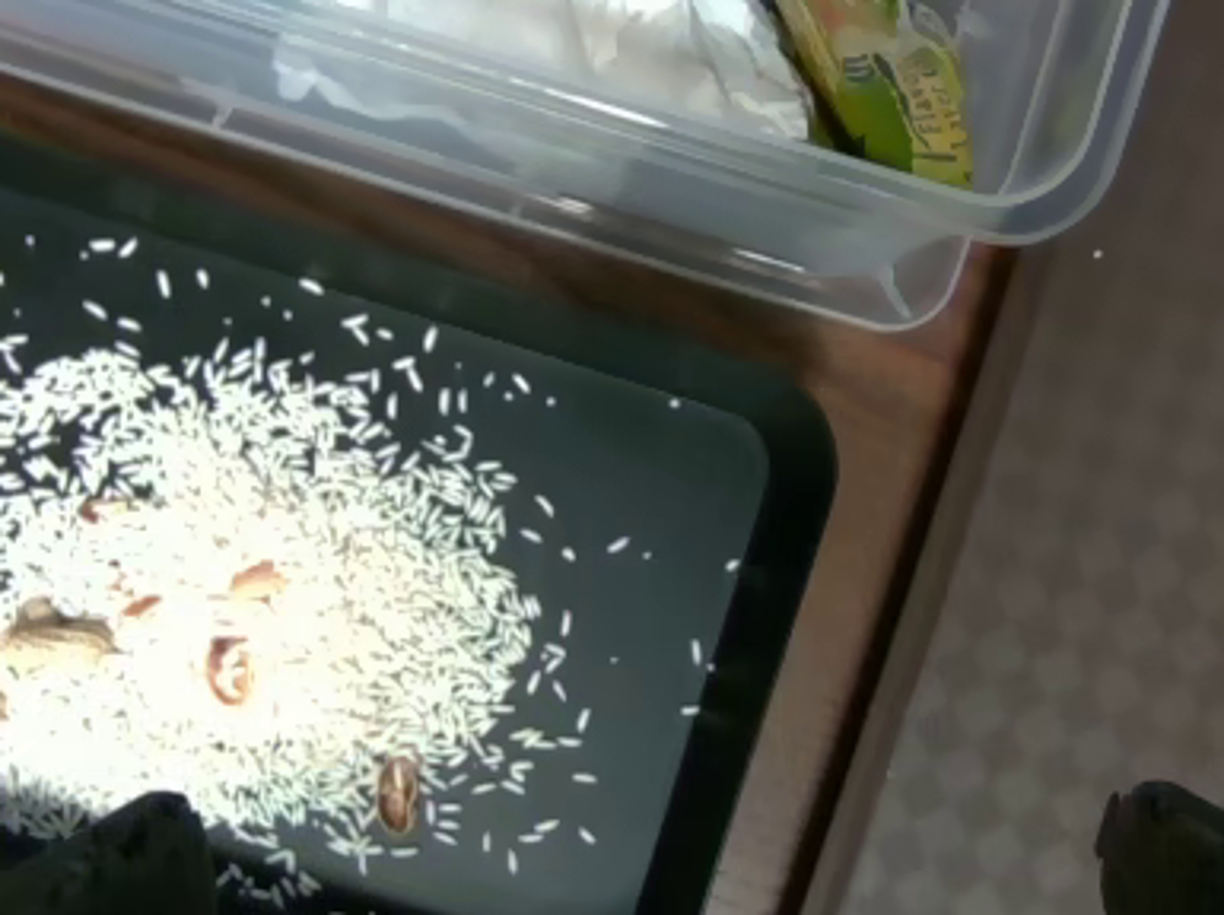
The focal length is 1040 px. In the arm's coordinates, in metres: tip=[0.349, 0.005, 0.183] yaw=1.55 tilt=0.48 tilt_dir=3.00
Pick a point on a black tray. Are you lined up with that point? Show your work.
Black tray: at (786, 586)
Spot straight below the gripper: (602, 614)
Offset right in the picture ≈ 0.049 m
Offset up in the picture ≈ 0.009 m
Picture right, in the arm's axes = (cos(yaw), sin(yaw)) = (cos(1.55), sin(1.55)) = (0.021, 1.000)
Picture up, in the arm's axes = (-sin(yaw), cos(yaw)) = (-1.000, 0.021)
Move = offset right * picture right + offset up * picture up = 0.049 * (0.021, 1.000) + 0.009 * (-1.000, 0.021) = (-0.008, 0.049) m
Goal = tip + move = (0.349, 0.005) + (-0.008, 0.049) = (0.341, 0.054) m
Length of the move = sqrt((-0.008)^2 + 0.049^2) = 0.050 m
Lined up (within 0.02 m)? 0.050 >= 0.02, so no
